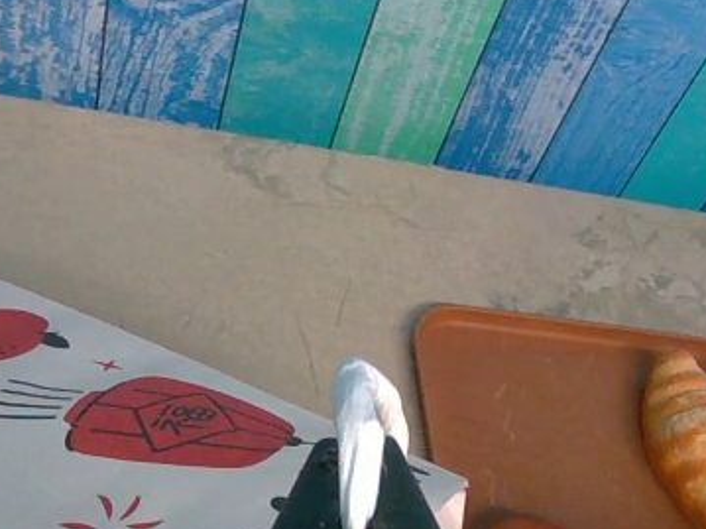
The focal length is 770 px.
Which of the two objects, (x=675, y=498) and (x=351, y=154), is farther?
(x=351, y=154)

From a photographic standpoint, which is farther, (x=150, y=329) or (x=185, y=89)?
(x=185, y=89)

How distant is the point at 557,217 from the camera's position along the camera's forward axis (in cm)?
64.4

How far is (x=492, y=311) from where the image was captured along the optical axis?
52.8 cm

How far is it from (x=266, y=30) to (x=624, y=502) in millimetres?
398

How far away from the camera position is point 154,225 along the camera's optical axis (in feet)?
1.656

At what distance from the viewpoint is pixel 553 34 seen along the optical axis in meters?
0.593

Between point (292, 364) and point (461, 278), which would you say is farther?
point (461, 278)

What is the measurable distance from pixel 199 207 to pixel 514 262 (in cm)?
23.8

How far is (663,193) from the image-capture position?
2.389ft

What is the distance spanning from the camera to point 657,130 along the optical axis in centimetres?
67.3

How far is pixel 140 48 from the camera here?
1.833 ft

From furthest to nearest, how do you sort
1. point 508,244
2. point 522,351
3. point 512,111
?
1. point 512,111
2. point 508,244
3. point 522,351

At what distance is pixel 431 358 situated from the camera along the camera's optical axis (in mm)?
493

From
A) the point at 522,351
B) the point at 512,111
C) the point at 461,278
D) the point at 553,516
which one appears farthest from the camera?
the point at 512,111

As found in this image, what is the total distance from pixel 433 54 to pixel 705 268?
0.973 ft

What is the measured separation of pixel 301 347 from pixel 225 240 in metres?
0.095

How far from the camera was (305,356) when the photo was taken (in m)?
0.469

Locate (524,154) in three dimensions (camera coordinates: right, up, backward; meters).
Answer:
(0.151, 0.098, -0.675)

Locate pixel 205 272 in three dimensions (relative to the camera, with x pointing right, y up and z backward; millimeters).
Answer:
(-94, -4, -491)

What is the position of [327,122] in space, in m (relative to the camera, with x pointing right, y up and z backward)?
(-0.021, 0.117, -0.627)

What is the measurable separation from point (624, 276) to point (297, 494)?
0.582m

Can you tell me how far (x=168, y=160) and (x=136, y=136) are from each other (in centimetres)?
3.2
